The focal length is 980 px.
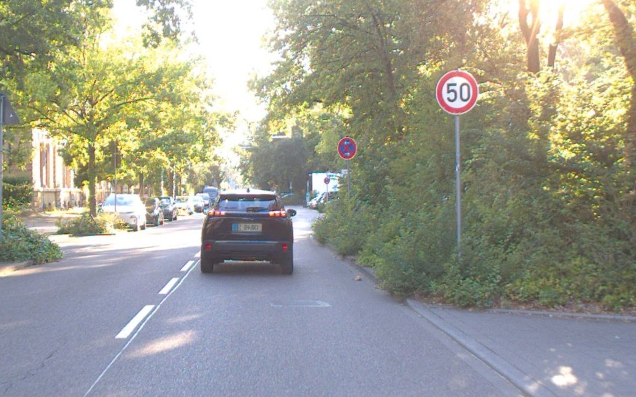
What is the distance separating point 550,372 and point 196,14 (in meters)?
16.0

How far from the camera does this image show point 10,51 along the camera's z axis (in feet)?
75.2

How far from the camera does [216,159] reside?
74.2 metres

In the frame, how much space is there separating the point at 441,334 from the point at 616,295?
253cm

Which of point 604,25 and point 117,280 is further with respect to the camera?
point 117,280

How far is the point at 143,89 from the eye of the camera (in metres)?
41.2

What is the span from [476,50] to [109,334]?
696 inches

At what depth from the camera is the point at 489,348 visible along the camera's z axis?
9.51 metres

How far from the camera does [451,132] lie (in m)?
21.0

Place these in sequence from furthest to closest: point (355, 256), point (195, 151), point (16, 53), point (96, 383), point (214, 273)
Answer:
point (195, 151) → point (16, 53) → point (355, 256) → point (214, 273) → point (96, 383)

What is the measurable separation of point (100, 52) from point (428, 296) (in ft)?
95.1

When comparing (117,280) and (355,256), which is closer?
(117,280)

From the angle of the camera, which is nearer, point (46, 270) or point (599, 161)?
point (599, 161)

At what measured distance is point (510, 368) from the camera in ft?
28.0

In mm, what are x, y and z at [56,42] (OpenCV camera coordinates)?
(-7358, -4178, 27319)

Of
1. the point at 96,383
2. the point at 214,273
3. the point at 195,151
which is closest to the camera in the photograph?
the point at 96,383

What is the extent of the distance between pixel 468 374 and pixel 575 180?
309 inches

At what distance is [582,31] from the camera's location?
51.2ft

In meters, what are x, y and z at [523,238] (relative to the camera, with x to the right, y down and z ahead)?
(3.05, 0.56, 14.75)

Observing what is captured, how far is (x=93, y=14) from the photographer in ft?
76.0

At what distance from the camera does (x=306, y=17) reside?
97.0ft

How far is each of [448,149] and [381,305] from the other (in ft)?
28.0

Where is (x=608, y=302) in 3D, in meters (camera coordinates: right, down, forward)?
(3.48, 1.19, 11.98)
